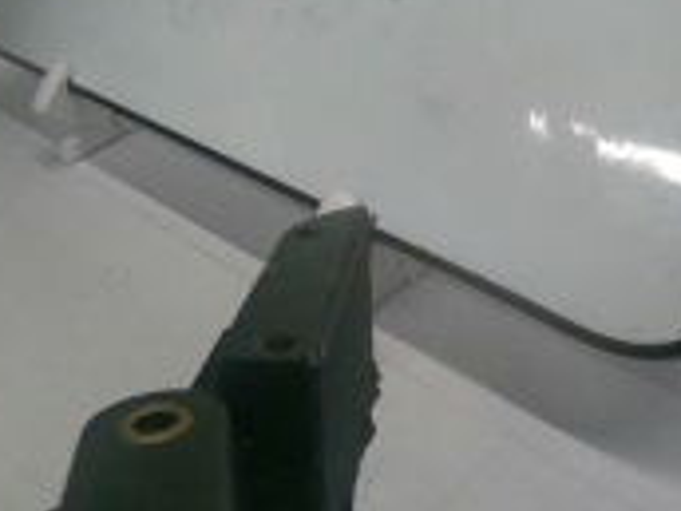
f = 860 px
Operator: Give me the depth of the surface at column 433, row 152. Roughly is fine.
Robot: ~23 centimeters
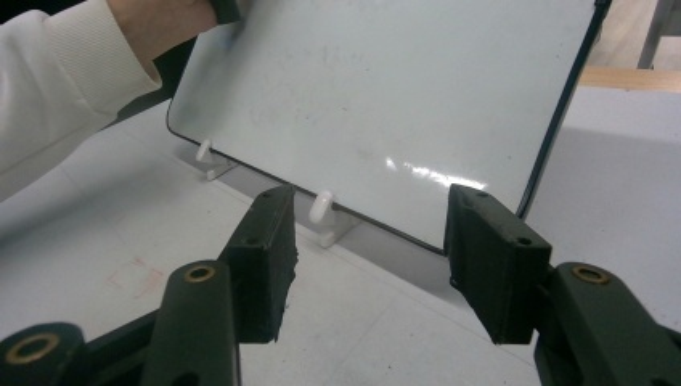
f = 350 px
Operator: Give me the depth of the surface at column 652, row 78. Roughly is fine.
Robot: ~36 centimeters
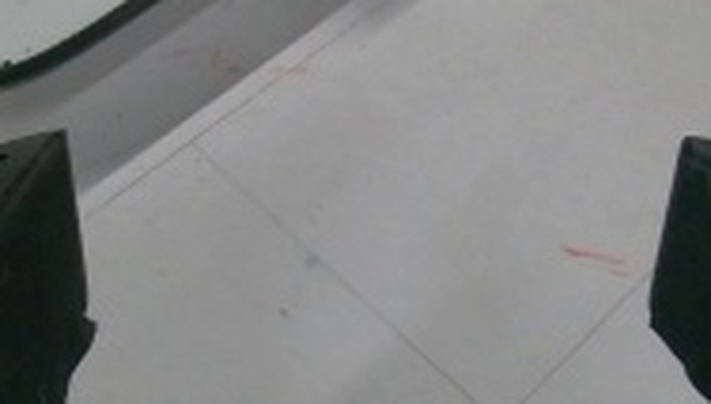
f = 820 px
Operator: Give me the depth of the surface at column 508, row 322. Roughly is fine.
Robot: ~16 centimeters
